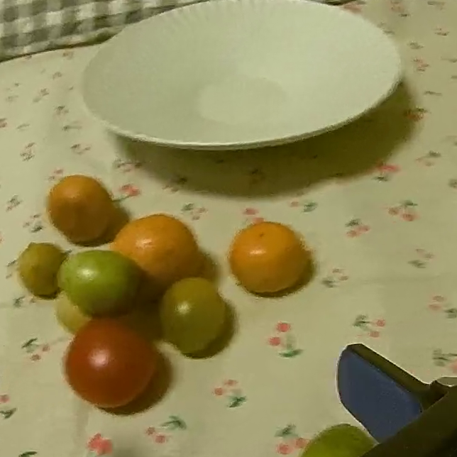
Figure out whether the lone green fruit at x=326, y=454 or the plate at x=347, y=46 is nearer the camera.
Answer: the lone green fruit
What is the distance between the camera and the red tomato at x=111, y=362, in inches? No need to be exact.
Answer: 8 in
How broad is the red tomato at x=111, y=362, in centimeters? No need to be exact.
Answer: 4 cm
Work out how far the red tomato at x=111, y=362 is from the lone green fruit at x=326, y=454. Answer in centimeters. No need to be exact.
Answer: 9 cm
